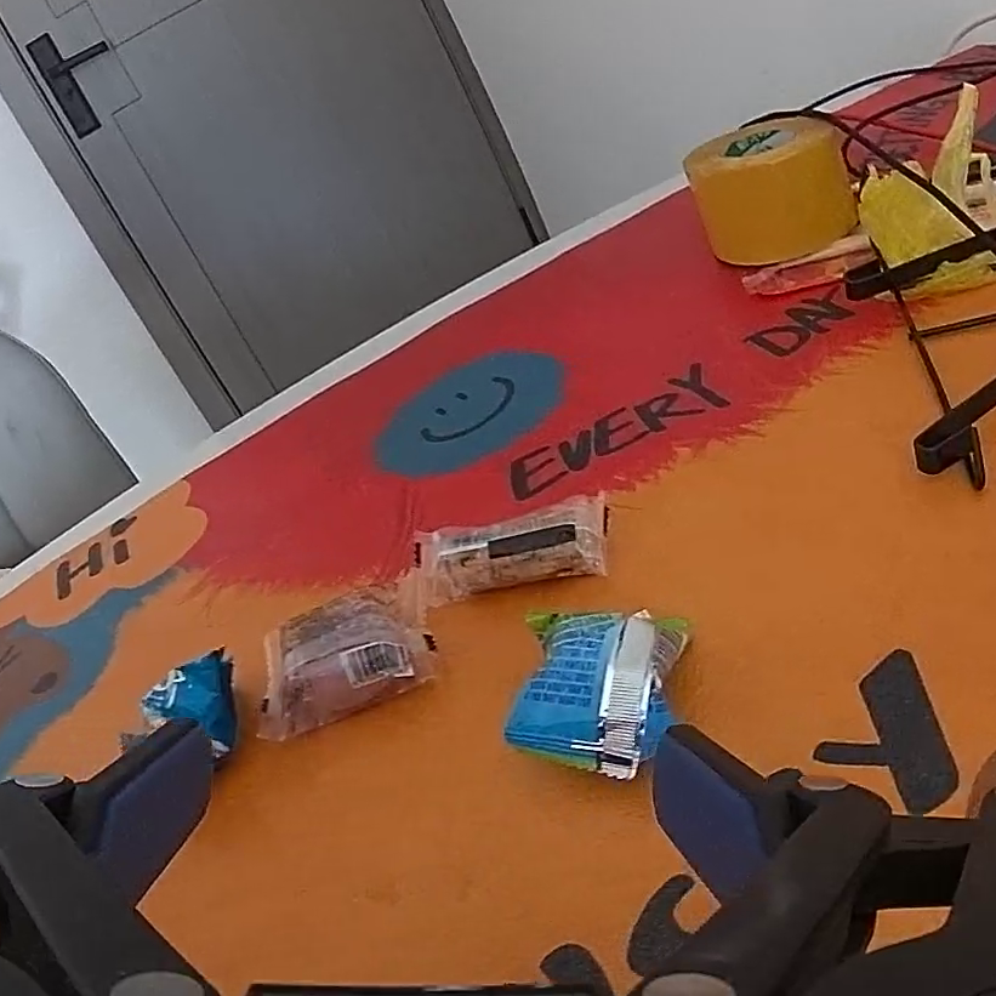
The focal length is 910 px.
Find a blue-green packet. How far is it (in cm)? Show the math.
Location: (586, 688)
Edges: (577, 768), (619, 613)
Size in pixels = sqrt((619 - 577)^2 + (768 - 613)^2) = 161 px
Physical size ≈ 4.1 cm
Depth = focal length * physical size / size in pixels = 910 * 4.1 / 161 = 23.2 cm
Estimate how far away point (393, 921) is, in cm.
22.0
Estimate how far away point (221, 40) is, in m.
1.571
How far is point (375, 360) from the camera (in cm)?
49.7
